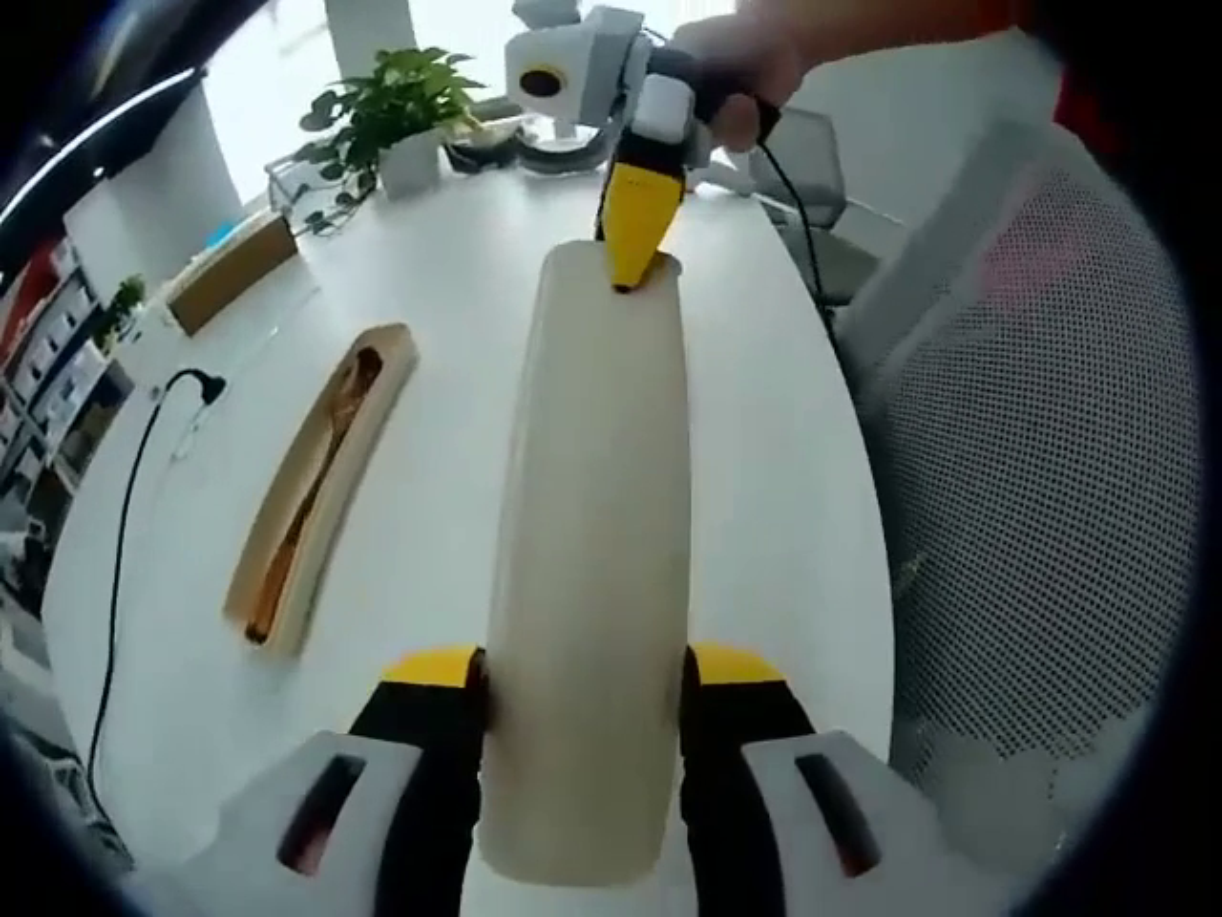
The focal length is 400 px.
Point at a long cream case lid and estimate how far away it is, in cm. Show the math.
Position in the image: (589, 574)
Endpoints: (495, 558), (687, 571)
Apparent size = sqrt((687 - 495)^2 + (571 - 558)^2) = 192 px
True size ≈ 5.3 cm
Depth = focal length * true size / apparent size = 400 * 5.3 / 192 = 11.0 cm
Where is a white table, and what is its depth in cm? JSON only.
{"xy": [440, 574], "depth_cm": 17.7}
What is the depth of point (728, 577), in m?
0.17
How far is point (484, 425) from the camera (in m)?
0.23
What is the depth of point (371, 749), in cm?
5.3
